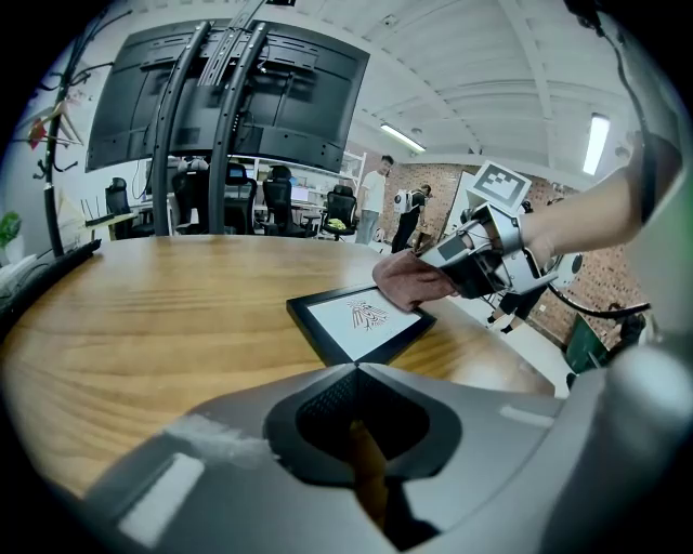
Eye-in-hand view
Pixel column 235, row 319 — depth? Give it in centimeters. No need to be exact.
14 cm.

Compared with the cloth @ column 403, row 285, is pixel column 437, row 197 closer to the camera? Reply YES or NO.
NO.

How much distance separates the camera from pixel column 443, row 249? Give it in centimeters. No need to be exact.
18 cm.

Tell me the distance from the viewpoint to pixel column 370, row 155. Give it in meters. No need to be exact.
3.33 m.

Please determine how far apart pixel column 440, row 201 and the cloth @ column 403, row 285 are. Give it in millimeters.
3879 mm.

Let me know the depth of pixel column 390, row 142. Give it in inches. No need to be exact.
124 in.

